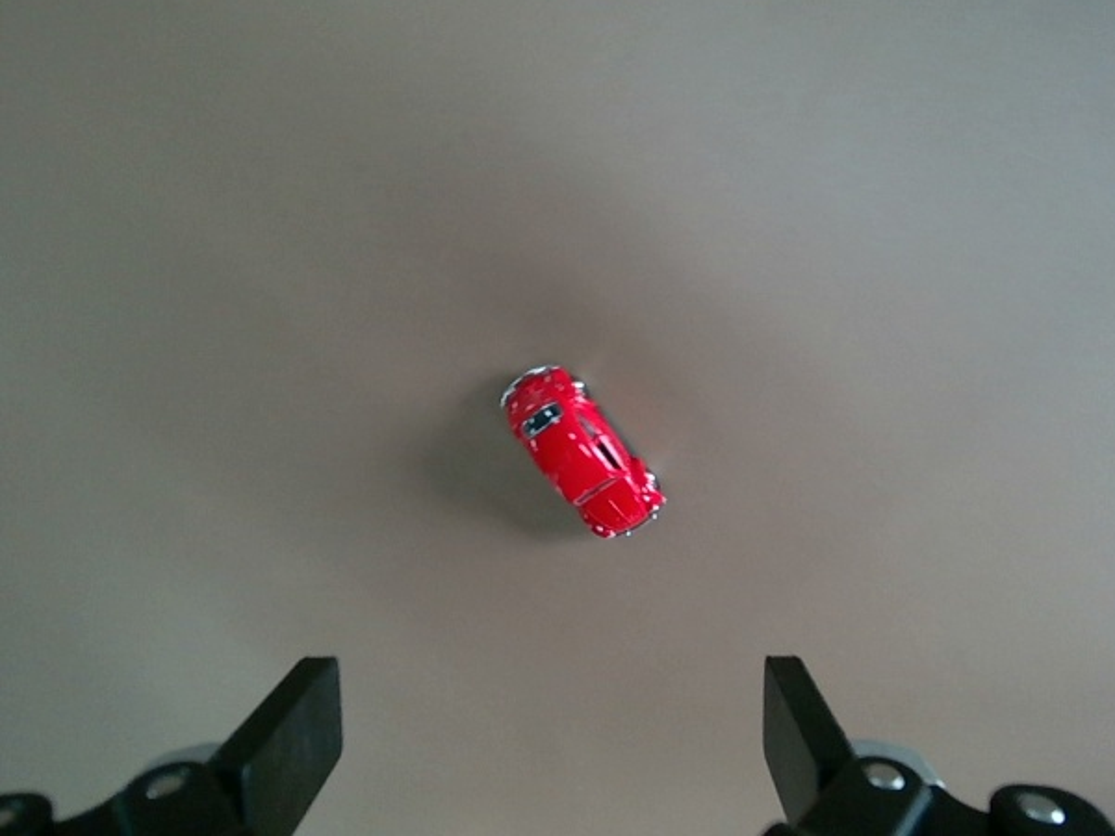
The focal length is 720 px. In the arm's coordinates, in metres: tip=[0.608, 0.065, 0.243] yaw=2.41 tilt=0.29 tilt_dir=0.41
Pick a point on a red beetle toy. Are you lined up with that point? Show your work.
Red beetle toy: pixel (559, 423)
Spot straight below the gripper: (634, 358)
Error right in the image ≈ -0.038 m
Error up in the image ≈ -0.027 m
Image right, in the arm's axes = (cos(yaw), sin(yaw)) = (cos(2.41), sin(2.41)) = (-0.744, 0.668)
Image up, in the arm's axes = (-sin(yaw), cos(yaw)) = (-0.668, -0.744)
Move = error right * image right + error up * image up = -0.038 * (-0.744, 0.668) + (-0.027) * (-0.668, -0.744) = (0.046, -0.005) m
New position = tip + move = (0.608, 0.065) + (0.046, -0.005) = (0.654, 0.060) m
Length of the move = sqrt(0.046^2 + (-0.005)^2) = 0.046 m
Lined up (within 0.02 m)? 0.046 >= 0.02, so no
